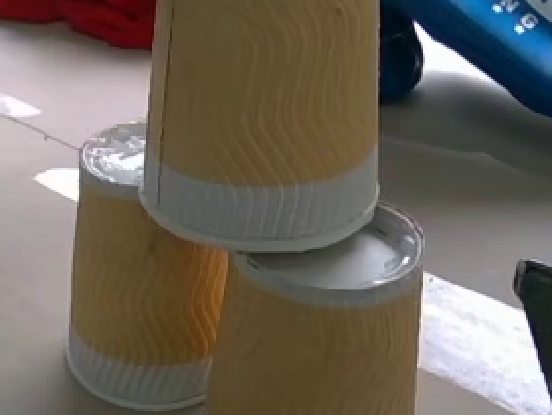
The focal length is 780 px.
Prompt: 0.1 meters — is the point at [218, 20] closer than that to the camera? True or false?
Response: False.

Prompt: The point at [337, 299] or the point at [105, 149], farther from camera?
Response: The point at [105, 149].

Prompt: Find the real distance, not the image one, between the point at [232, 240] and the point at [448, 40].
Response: 0.296 meters.

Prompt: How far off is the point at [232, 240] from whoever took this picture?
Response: 0.200 meters.

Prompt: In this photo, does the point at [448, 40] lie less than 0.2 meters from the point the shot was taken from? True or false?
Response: False.

